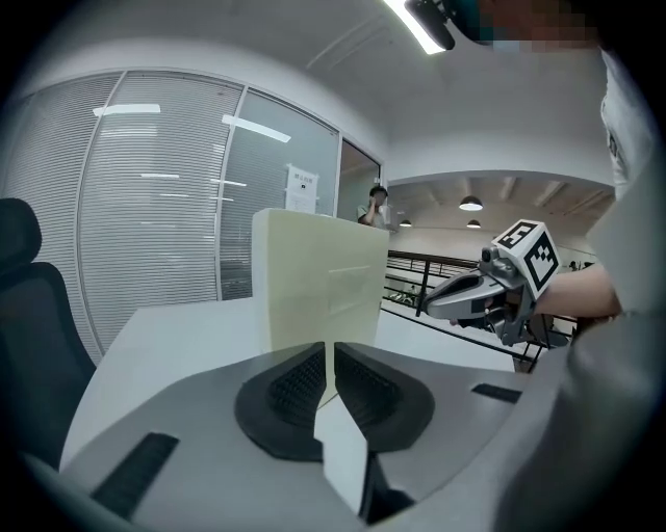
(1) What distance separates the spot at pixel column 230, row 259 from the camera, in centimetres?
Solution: 102.7cm
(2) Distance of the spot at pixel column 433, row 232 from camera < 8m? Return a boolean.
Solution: true
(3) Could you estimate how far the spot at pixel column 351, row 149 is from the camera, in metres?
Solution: 1.721m
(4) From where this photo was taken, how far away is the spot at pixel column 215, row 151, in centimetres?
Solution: 80.0cm
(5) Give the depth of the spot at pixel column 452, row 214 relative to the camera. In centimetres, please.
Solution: 351.0cm
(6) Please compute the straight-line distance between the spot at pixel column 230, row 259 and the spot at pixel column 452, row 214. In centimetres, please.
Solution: 486.1cm
